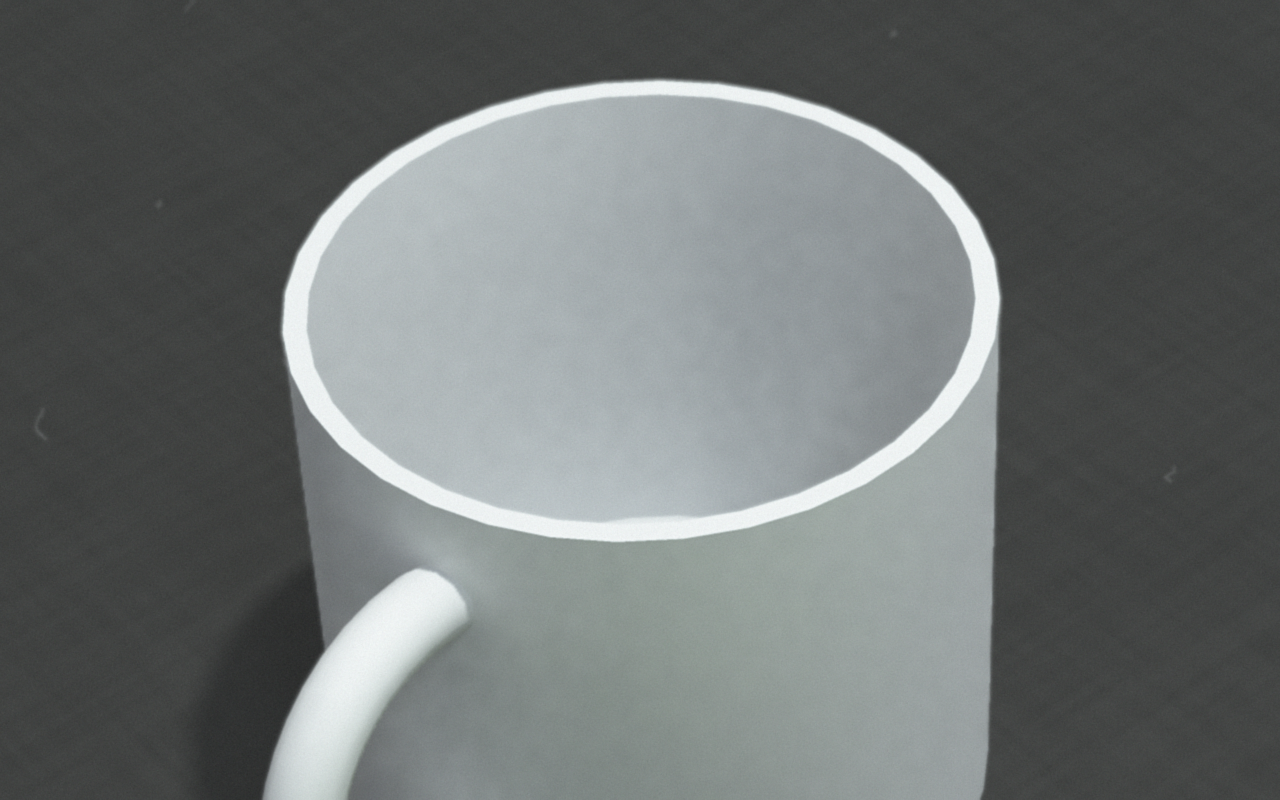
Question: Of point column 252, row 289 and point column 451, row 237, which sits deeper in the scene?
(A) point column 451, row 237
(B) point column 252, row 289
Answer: B

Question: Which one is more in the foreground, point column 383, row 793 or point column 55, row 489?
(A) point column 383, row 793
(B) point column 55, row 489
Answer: A

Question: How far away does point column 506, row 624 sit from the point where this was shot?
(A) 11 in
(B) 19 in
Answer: B

